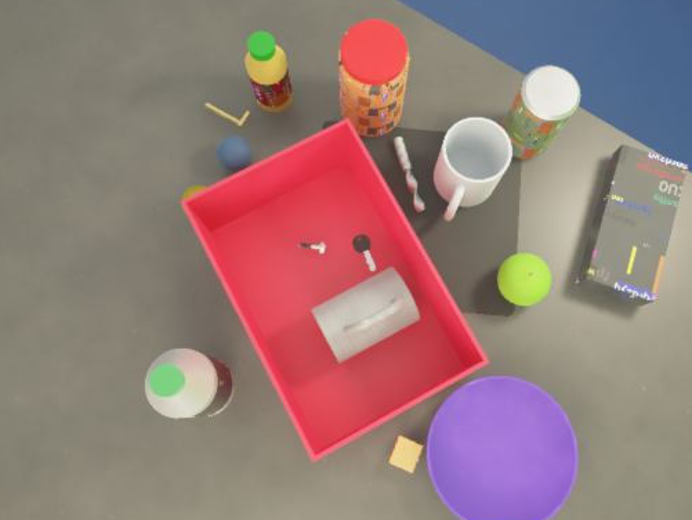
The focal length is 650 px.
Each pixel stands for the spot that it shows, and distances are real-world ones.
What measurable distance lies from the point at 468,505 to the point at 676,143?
1371 mm

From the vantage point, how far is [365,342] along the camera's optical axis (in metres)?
0.723

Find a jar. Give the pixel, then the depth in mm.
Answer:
(373, 76), 694 mm

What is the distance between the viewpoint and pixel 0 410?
77.1 centimetres

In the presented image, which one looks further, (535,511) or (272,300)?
(272,300)

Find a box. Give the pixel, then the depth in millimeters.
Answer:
(631, 226), 769 millimeters

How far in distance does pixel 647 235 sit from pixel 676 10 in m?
1.356

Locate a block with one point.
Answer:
[405, 454]

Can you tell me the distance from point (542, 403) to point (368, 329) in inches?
8.63

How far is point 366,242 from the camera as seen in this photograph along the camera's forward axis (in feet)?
2.621

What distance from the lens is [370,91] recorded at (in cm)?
71.4

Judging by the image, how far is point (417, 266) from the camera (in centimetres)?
73.2

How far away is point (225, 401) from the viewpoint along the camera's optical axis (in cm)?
74.5

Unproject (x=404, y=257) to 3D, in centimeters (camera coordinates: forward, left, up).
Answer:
(78.6, -7.1, 0.2)

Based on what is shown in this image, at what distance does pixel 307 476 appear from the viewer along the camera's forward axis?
0.748 m

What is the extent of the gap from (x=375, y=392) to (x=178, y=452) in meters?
0.235

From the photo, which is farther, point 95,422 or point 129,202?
point 129,202

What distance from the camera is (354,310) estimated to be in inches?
28.16

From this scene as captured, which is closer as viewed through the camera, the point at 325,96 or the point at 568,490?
the point at 568,490

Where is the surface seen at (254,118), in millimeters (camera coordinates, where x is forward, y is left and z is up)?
(847, 116, 182)
